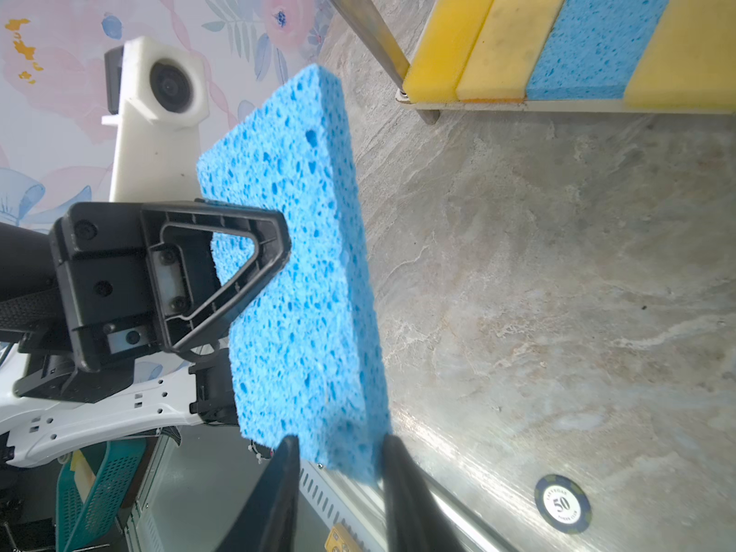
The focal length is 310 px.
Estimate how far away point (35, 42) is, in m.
0.431
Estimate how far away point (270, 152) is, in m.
0.108
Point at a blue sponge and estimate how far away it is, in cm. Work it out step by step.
Position in the image: (598, 41)
Edge pixels: (553, 28), (635, 67)
Size in the image = √((635 − 553)² + (67 − 28)²) = 91 px
Real size ≈ 7.9 cm
Distance from the camera = focal length × real size ÷ size in the image = 310 × 7.9 ÷ 91 = 26.9 cm
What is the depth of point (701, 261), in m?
0.246
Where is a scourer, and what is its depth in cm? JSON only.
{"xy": [705, 56], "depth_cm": 20.8}
